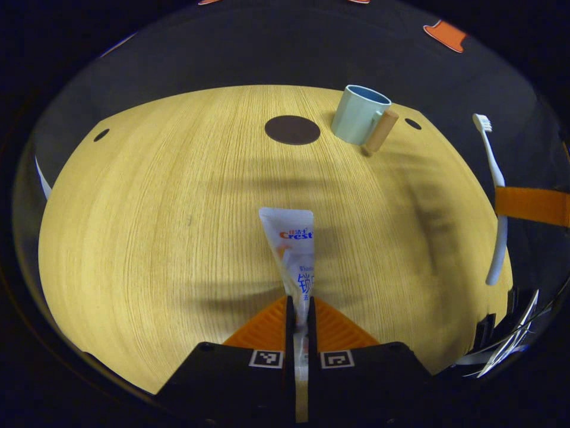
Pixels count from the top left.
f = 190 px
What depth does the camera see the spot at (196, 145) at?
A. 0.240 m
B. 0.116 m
A
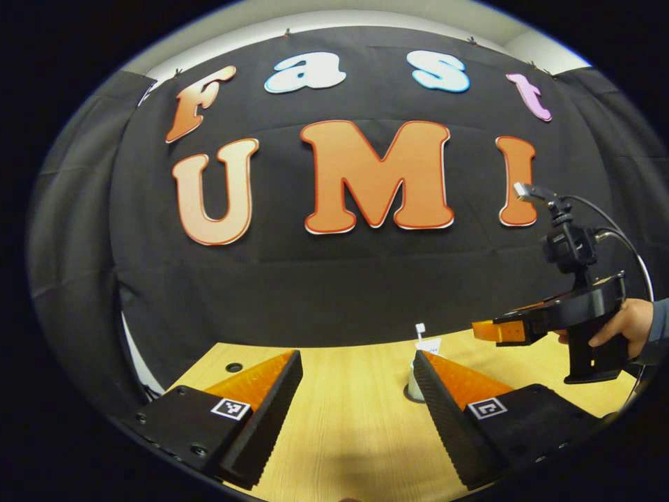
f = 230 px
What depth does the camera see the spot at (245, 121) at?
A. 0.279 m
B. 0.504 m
B
